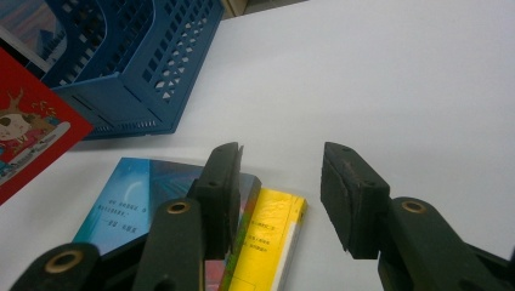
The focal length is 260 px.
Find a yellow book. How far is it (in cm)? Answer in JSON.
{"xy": [260, 272], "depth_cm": 18.4}
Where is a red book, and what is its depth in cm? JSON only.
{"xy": [44, 126], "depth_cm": 23.9}
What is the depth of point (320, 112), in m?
0.261
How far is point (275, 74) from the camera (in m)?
0.314
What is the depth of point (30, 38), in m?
0.332
